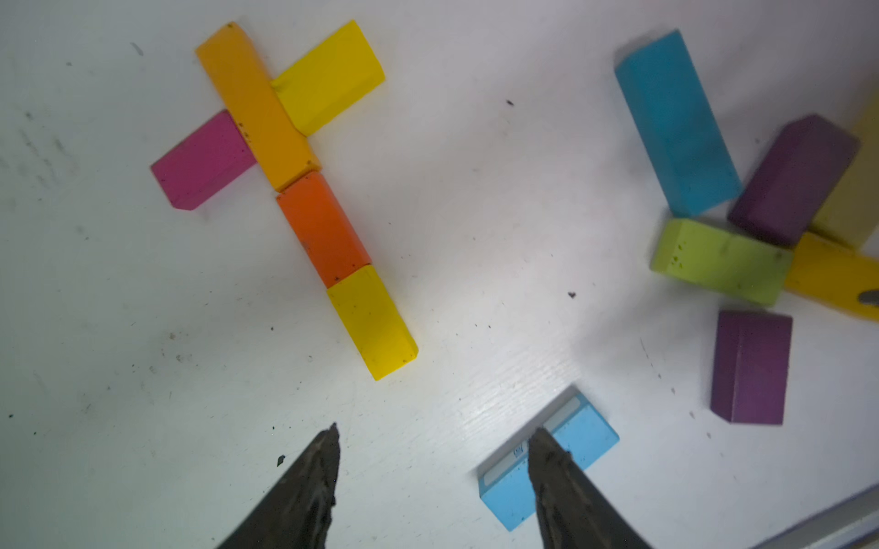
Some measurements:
Query: Which horizontal and vertical shift centers the end effector on the orange block at (x=323, y=228)? No need to be exact. Reply in plain English.
Result: Along its own axes, the gripper should go toward the orange block at (x=323, y=228) by 66 millimetres to the left and 26 millimetres up.
Query: Checking: how far is the magenta block at (x=202, y=161) from my camera right now? No need to be exact. Reply in plain English.
Result: Seen from the camera, the magenta block at (x=202, y=161) lies at a depth of 186 millimetres.
Query: Gripper vs the magenta block at (x=202, y=161) in the camera picture: move up or move down to point straight at it? Reply in plain English.
Result: In my own camera frame, to point at the magenta block at (x=202, y=161) I have to go up.
Query: Going 270 millimetres along the direction the fingers point: short of the teal block at (x=677, y=124) still? Yes or no?
Result: No
Query: How much distance separates the camera from the orange block at (x=323, y=228)? No need to be exact. Reply in plain English.
Result: The depth of the orange block at (x=323, y=228) is 184 millimetres.
Query: The teal block at (x=677, y=124) sits on which side of the fingers, left or right? Reply in plain English.
Result: With respect to the fingers, the teal block at (x=677, y=124) is located on the right.
Query: What advance is still needed to bring the fingertips level with the lime block at (x=720, y=259)? No need to be exact. Reply in plain English.
Result: Moving straight along its axis, the tool tip reaches the level of the lime block at (x=720, y=259) after 91 millimetres.
Query: How distant is the yellow block at (x=373, y=323) from the gripper fingertips? No need to be exact. Reply in plain English.
Result: The yellow block at (x=373, y=323) is located 100 millimetres from the end effector's fingertips.
